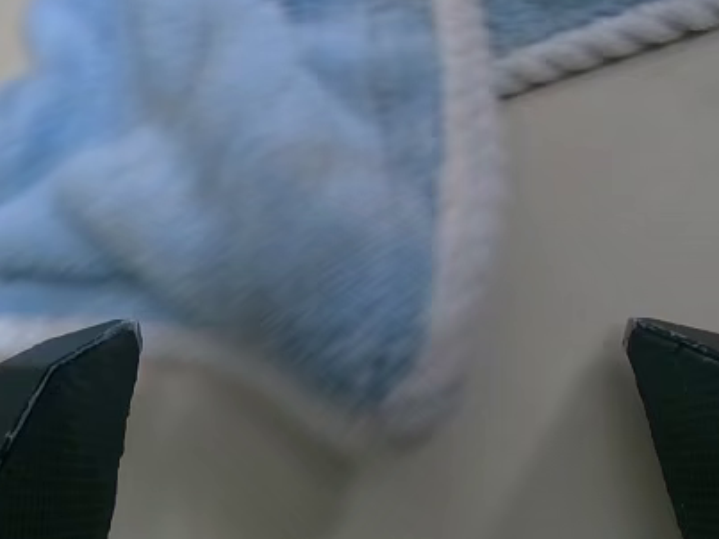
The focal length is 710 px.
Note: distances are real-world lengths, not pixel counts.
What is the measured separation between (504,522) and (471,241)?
0.039 m

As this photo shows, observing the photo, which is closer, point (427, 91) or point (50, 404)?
point (50, 404)

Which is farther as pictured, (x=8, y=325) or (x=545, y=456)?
(x=8, y=325)

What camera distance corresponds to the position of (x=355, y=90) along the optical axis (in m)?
0.123

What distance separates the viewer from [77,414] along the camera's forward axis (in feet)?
0.250

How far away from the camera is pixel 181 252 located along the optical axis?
11.5 cm

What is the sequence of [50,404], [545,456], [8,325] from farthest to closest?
[8,325], [545,456], [50,404]

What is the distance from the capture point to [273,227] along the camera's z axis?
0.106 metres

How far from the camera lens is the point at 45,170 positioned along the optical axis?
151mm

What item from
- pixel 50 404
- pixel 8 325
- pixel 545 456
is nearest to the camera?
pixel 50 404

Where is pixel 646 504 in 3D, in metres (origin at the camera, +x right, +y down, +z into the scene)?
(0.036, 0.030, 0.090)

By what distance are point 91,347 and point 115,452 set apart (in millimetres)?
15

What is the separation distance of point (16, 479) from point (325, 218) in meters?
0.057

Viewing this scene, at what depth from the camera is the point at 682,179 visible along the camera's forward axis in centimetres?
10.4

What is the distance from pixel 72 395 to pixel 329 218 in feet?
0.148

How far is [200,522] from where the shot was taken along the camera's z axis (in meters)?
0.100

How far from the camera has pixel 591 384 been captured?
0.321 feet

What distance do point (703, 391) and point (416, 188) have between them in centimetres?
4.9

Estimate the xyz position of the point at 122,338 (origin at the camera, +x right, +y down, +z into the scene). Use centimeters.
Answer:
(-3.1, 0.9, 9.1)

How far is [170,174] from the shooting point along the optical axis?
12.6 cm

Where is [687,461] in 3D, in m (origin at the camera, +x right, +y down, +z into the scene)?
(0.037, 0.022, 0.082)

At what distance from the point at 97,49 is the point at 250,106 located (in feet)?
0.205
